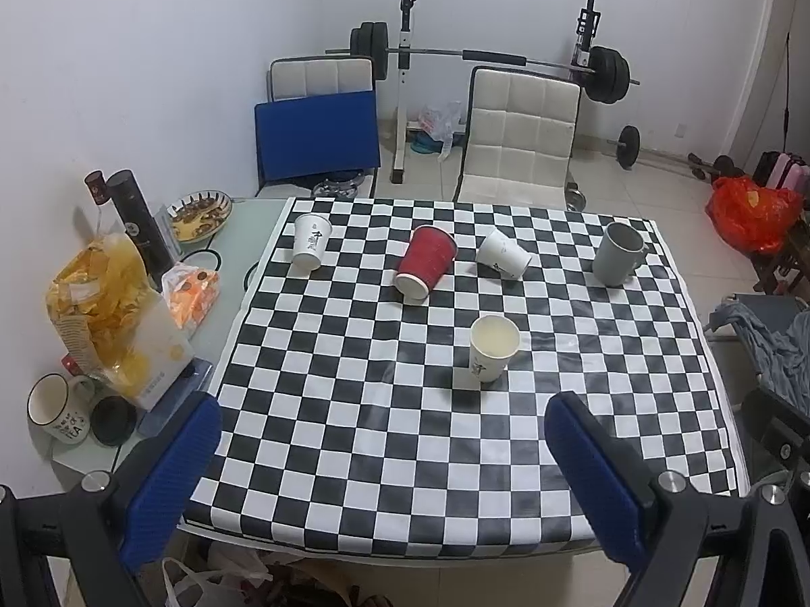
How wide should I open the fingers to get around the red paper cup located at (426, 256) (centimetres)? 7.6 centimetres
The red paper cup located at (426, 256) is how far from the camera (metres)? 0.695 metres
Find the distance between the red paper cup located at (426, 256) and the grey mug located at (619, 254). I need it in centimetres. 36.8 centimetres
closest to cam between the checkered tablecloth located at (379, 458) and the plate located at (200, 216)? the checkered tablecloth
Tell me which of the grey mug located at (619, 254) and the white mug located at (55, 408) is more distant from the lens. the grey mug
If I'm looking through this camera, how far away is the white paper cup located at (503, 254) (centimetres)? 71.8 centimetres
